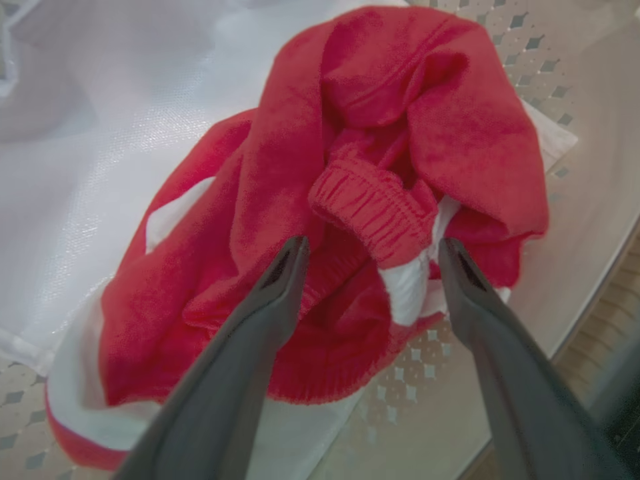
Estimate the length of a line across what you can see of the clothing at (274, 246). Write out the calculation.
Physical span ~ 16.7 cm
Opposite edges: (98, 363), (513, 88)
Span in the image = sqrt((513 - 98)**2 + (363 - 88)**2) = 498 px
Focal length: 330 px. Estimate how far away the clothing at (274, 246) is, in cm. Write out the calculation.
Depth = focal length * physical span / span in the image = 330 * 16.7 / 498 = 11.1 cm
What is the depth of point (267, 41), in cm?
18.2
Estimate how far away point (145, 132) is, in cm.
16.6
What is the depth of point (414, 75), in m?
0.108
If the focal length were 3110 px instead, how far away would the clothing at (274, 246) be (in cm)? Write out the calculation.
Depth = focal length * physical span / span in the image = 3110 * 16.7 / 498 = 104.3 cm
